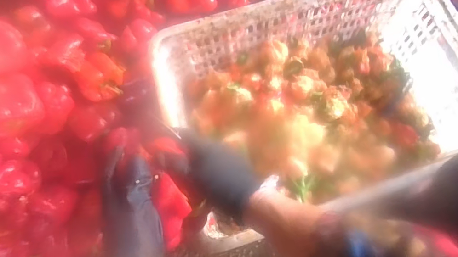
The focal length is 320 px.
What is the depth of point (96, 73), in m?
0.601
